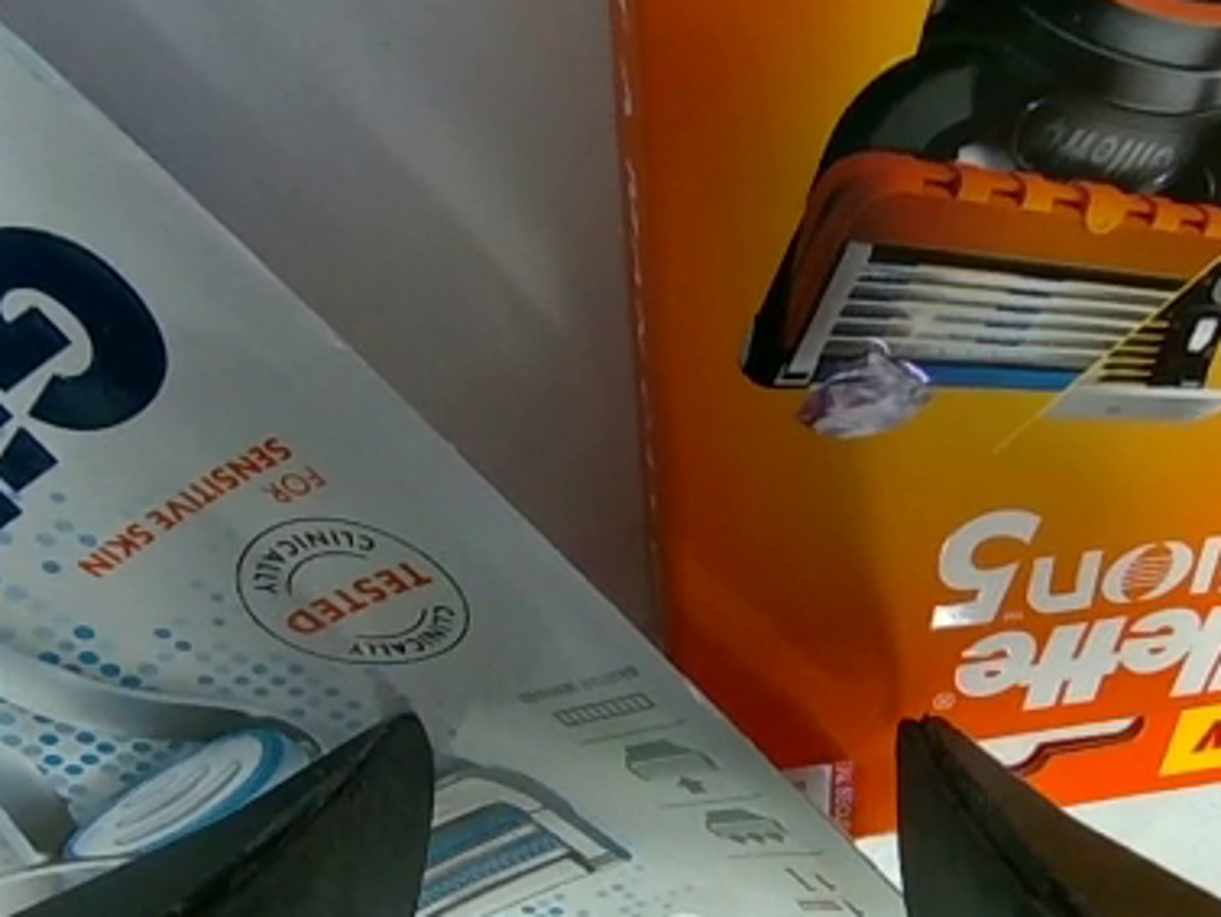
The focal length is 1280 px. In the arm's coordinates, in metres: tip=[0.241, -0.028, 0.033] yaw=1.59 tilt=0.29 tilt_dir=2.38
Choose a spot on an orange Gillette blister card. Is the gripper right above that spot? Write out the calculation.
Orange Gillette blister card: pixel (1128, 176)
Going straight down, the gripper lands at: (666, 734)
Gap right in the picture ≈ 0.044 m
Gap up in the picture ≈ 0.064 m
Picture right, in the arm's axes = (cos(yaw), sin(yaw)) = (cos(1.59), sin(1.59)) = (-0.019, 1.000)
Picture up, in the arm's axes = (-sin(yaw), cos(yaw)) = (-1.000, -0.019)
Move = gap right * picture right + gap up * picture up = 0.044 * (-0.019, 1.000) + 0.064 * (-1.000, -0.019) = (-0.065, 0.043) m
New position = tip + move = (0.241, -0.028) + (-0.065, 0.043) = (0.176, 0.015) m
Distance to move = sqrt((-0.065)^2 + 0.043^2) = 0.078 m
Lined up (within 0.02 m)? 0.078 >= 0.02, so no
